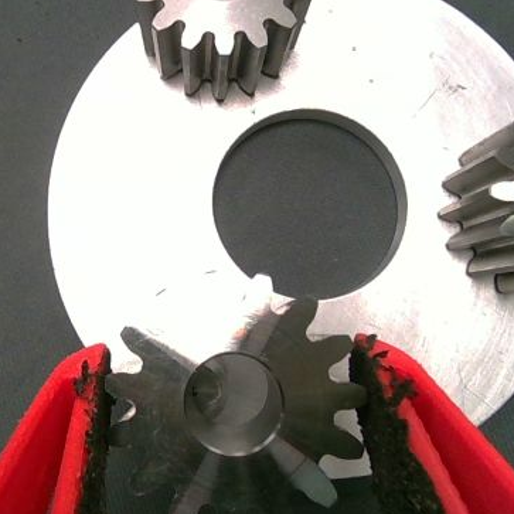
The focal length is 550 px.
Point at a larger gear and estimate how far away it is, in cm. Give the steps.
Pixel: (232, 431)
Endpoints: (117, 445), (359, 405)
Size in pixels = sqrt((359 - 117)^2 + (445 - 405)^2) = 245 px
Actual size: about 3.8 cm
Distance = focal length * actual size / size in pixels = 550 * 3.8 / 245 = 8.5 cm
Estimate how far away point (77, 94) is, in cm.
15.6
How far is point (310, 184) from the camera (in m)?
0.151
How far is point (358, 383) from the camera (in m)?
0.088
